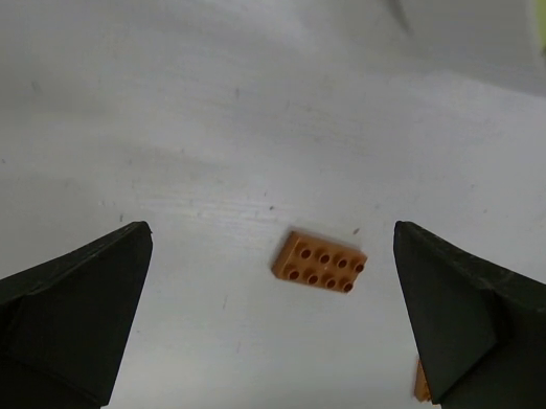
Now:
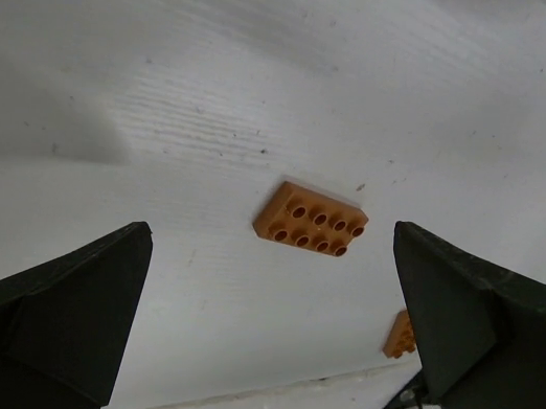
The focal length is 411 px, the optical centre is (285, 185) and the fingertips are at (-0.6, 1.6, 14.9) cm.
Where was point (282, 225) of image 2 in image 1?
[294, 266]
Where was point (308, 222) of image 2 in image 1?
[315, 262]
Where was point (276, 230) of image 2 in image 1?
[289, 270]
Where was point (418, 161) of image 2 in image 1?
[401, 205]
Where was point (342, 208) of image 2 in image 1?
[343, 250]
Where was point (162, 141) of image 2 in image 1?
[194, 207]
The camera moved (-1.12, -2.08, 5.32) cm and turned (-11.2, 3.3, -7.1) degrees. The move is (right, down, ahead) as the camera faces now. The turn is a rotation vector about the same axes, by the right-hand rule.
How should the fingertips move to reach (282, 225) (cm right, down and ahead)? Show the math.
In image 1: (294, 266)
Lens distortion: small
Without the rotation = (294, 266) rotated by (11.2, -3.3, 7.1) degrees = (265, 184)
Shift in y = 184 − 225 = -41 px
Pixels from centre = 184 − 185 = -1 px
Depth = (focal length × move down − pixels from centre × move ahead) / shift = (411 × (-2.08) − (-1) × 5.32) / (-41) = (-854.88 − (-5.32)) / (-41) = -849.56 / (-41) = 20.7 cm
Right of the camera = (x − centre x) × depth / focal length = (282 − 285) × 20.7 / 411 = -0.2 cm
Down from the camera = (y − centre y) × depth / focal length = (225 − 185) × 20.7 / 411 = 2.0 cm
Offset = (right, down, depth) − fingertips = (-0.2, 2.0, 20.7) − (-0.6, 1.6, 14.9) = (0.4, 0.4, 5.8) cm
Between the fingers? no
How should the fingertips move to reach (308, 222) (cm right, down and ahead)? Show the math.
In image 1: (315, 262)
Lens distortion: small
Without the rotation = (315, 262) rotated by (11.2, -3.3, 7.1) degrees = (286, 182)
Shift in y = 182 − 222 = -40 px
Pixels from centre = 182 − 185 = -3 px
Depth = (focal length × move down − pixels from centre × move ahead) / shift = (411 × (-2.08) − (-3) × 5.32) / (-40) = (-854.88 − (-15.96)) / (-40) = -838.92 / (-40) = 21.0 cm
Right of the camera = (x − centre x) × depth / focal length = (308 − 285) × 21.0 / 411 = 1.2 cm
Down from the camera = (y − centre y) × depth / focal length = (222 − 185) × 21.0 / 411 = 1.9 cm
Offset = (right, down, depth) − fingertips = (1.2, 1.9, 21.0) − (-0.6, 1.6, 14.9) = (1.8, 0.3, 6.1) cm
Between the fingers? no
